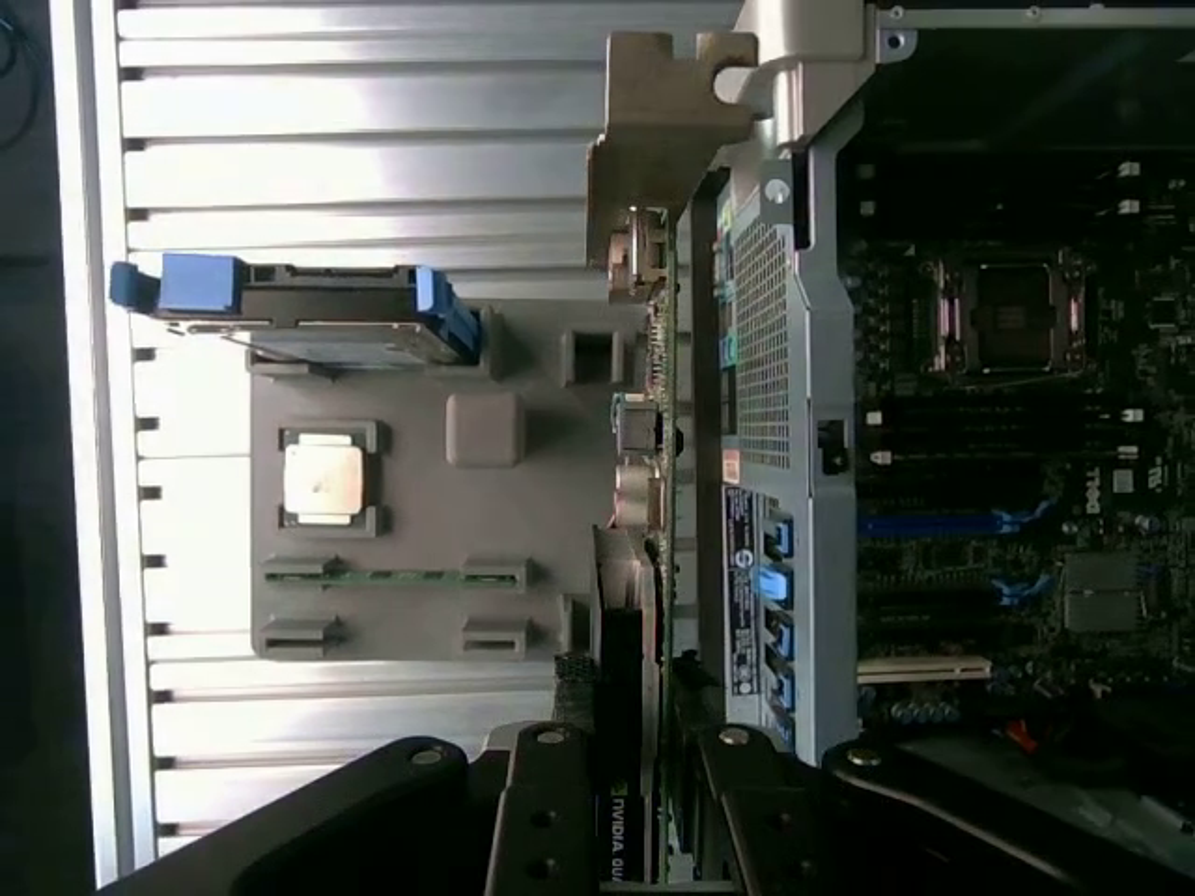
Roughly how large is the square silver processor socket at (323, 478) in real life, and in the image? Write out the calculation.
True size ≈ 4.9 cm
Edge pixels: (323, 434), (323, 523)
Size in pixels = 523 - 434 = 89 px
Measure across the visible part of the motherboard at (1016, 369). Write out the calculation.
True size ≈ 31.5 cm
Edge pixels: (1016, 155), (1016, 717)
Size in pixels = 717 - 155 = 562 px
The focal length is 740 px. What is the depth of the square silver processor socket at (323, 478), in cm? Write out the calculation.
Depth = focal length × true size / size in pixels = 740 × 4.9 / 89 = 40.7 cm
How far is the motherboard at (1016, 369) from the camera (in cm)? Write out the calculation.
Depth = focal length × true size / size in pixels = 740 × 31.5 / 562 = 41.5 cm
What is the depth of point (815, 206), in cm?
27.4
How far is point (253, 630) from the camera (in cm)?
41.9
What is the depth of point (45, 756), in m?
1.330
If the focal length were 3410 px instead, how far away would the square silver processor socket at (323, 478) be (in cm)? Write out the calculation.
Depth = focal length × true size / size in pixels = 3410 × 4.9 / 89 = 187.7 cm
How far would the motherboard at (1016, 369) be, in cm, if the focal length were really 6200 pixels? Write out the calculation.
Depth = focal length × true size / size in pixels = 6200 × 31.5 / 562 = 347.5 cm
